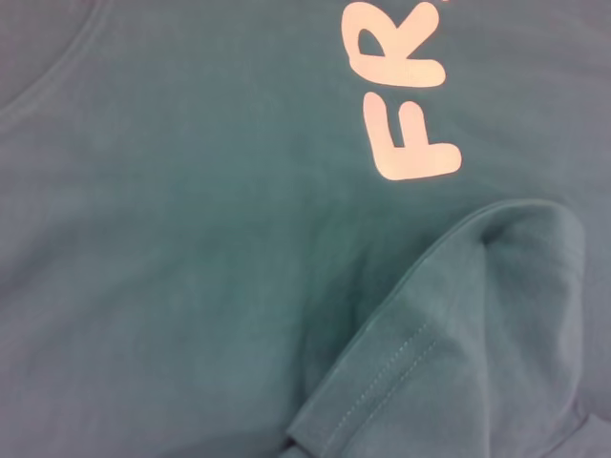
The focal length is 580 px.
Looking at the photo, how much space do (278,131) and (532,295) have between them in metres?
0.127

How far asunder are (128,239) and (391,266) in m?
0.096

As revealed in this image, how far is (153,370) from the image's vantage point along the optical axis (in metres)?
0.171

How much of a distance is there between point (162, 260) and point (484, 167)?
141 mm

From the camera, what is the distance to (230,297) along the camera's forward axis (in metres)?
0.185

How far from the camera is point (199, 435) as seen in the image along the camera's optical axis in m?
0.175

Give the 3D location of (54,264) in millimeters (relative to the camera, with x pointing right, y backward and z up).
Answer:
(-71, -162, -9)

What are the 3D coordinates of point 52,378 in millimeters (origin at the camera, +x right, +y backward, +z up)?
(-70, -158, -40)

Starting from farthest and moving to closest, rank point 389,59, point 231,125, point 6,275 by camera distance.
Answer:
point 389,59 > point 231,125 > point 6,275

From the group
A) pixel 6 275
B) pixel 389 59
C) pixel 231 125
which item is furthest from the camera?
pixel 389 59

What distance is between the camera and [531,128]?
0.260 metres

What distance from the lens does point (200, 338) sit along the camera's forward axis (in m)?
0.179

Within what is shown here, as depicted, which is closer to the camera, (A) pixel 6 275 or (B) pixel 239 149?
(A) pixel 6 275

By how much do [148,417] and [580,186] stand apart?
0.704ft

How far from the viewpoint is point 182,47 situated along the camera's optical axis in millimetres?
187

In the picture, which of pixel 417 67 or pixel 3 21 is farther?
pixel 417 67

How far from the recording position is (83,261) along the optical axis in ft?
0.542

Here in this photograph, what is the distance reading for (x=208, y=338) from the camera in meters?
0.180

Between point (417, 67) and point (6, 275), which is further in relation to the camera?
point (417, 67)

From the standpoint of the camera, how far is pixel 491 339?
23.3 centimetres

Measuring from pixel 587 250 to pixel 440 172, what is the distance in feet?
0.293

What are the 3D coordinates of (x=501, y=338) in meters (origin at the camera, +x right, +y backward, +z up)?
(0.077, -0.236, -0.044)
